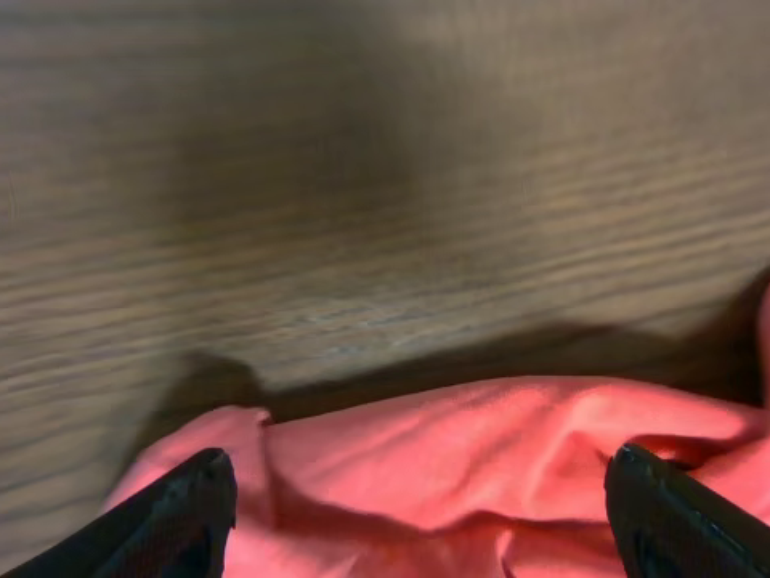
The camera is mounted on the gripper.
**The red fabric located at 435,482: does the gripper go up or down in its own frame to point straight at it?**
down

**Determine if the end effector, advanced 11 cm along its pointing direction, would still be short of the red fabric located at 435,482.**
no

